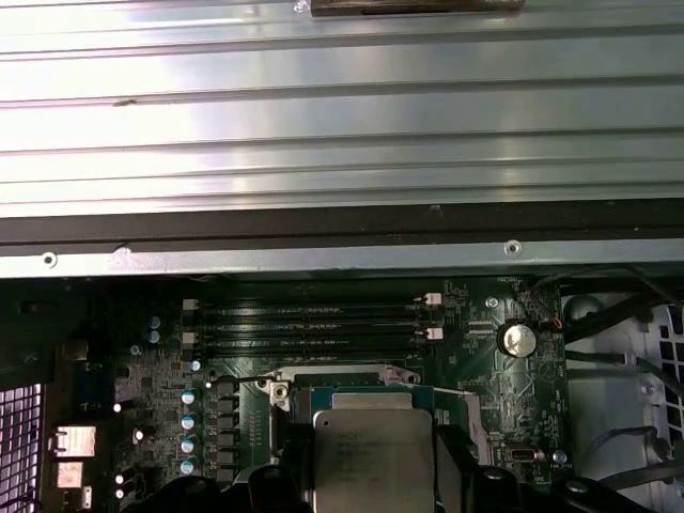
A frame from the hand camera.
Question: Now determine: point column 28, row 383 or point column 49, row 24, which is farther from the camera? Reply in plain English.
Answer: In terms of distance to the camera, between point column 28, row 383 and point column 49, row 24 the larger belongs to point column 49, row 24.

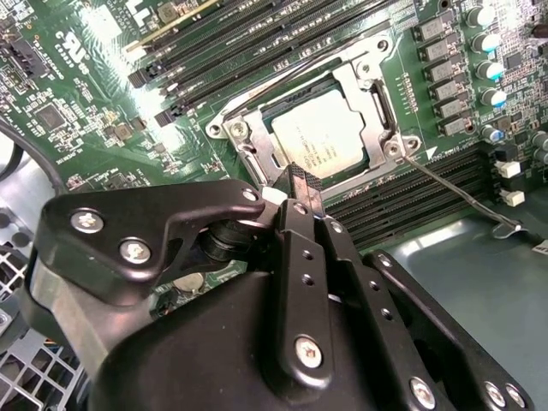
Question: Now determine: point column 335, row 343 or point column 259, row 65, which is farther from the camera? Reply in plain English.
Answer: In terms of distance to the camera, between point column 335, row 343 and point column 259, row 65 the larger belongs to point column 259, row 65.

